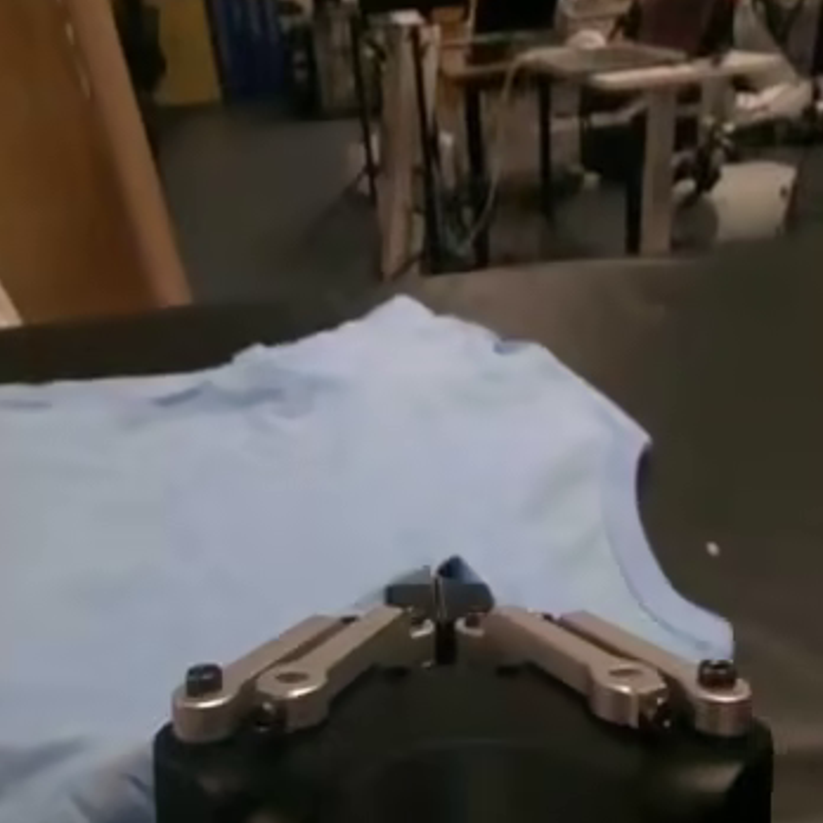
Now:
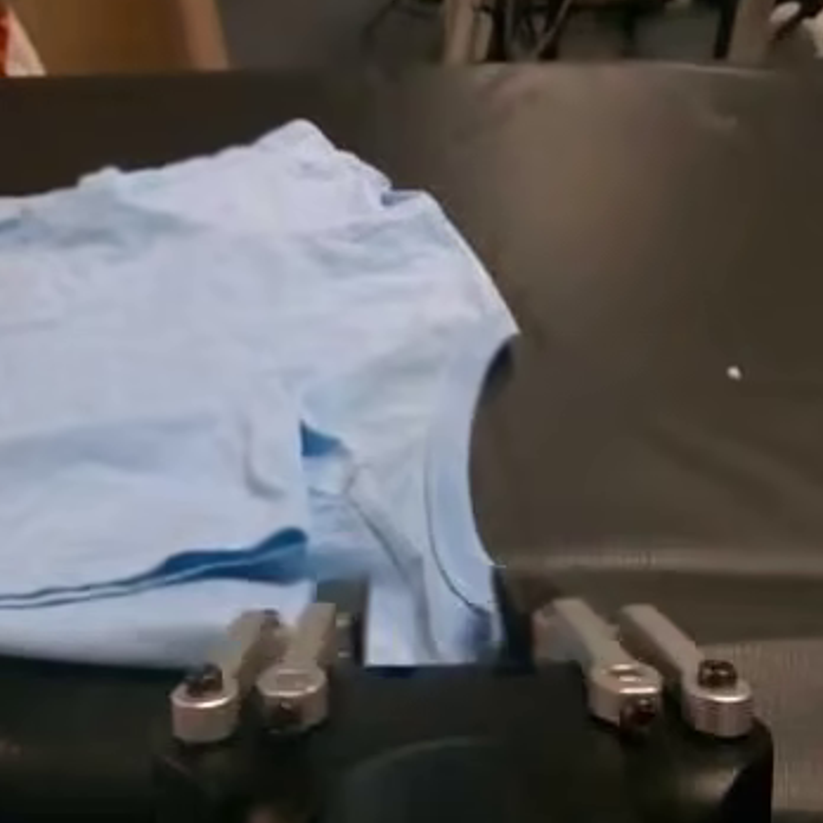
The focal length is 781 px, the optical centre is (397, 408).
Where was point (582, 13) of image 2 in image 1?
[506, 204]
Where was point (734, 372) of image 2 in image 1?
[712, 548]
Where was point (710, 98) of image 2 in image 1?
[639, 289]
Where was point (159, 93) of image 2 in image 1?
[136, 333]
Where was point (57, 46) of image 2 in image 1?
[23, 288]
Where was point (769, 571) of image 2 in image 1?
[786, 747]
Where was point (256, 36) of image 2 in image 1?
[206, 251]
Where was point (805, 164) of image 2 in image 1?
[734, 341]
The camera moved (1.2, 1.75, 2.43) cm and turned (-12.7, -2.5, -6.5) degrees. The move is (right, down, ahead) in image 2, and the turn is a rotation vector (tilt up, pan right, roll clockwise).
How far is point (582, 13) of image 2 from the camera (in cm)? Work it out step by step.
In image 1: (506, 204)
Lens distortion: small
Corrected for the turn = (506, 204) rotated by (12.7, 2.5, 6.5) degrees = (587, 20)
Parallax in y = 20 - 13 = 7 px, too small to triangulate
Estimated depth: about 329.9 cm
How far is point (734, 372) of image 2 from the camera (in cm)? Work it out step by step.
In image 1: (712, 548)
Lens distortion: small
Corrected for the turn = (712, 548) rotated by (12.7, 2.5, 6.5) degrees = (737, 411)
Parallax in y = 411 - 372 = 39 px
Pixels from centre = 411 - 408 = 3 px
Depth = (focal length * move down - pixels from centre * move ahead) / parallax = (781 * 1.75 - 3 * 2.43) / 39 = (1366.75 - 7.29) / 39 = 1359.46 / 39 = 34.9 cm
